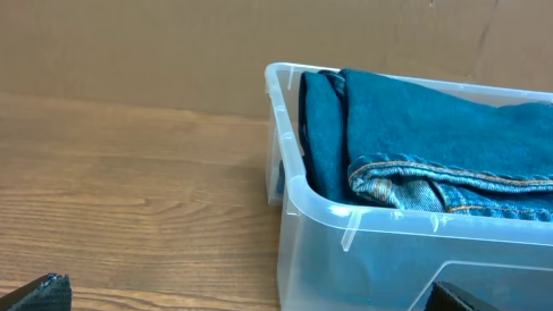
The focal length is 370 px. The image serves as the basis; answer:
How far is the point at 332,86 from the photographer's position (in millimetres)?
365

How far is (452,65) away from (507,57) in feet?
0.287

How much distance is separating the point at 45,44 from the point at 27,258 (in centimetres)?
38.8

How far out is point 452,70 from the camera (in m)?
0.624

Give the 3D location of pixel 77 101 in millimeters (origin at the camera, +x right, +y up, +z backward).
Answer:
(-326, 89, -581)

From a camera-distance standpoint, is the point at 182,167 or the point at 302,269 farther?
the point at 182,167

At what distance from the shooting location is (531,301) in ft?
0.794

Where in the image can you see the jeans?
(472,141)

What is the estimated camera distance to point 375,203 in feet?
0.818

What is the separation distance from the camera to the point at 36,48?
544 mm

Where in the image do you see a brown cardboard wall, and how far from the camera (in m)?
(166,28), 0.549 m

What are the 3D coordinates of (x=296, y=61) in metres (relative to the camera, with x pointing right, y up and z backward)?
(0.031, 0.148, -0.591)

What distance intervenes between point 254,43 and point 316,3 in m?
0.106

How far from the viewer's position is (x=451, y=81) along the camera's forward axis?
631 mm

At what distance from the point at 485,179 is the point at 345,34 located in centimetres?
39.1

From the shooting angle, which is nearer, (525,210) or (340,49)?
(525,210)

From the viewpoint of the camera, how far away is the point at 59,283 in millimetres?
87

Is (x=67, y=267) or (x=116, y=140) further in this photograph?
(x=116, y=140)

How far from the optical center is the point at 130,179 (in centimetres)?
41.4
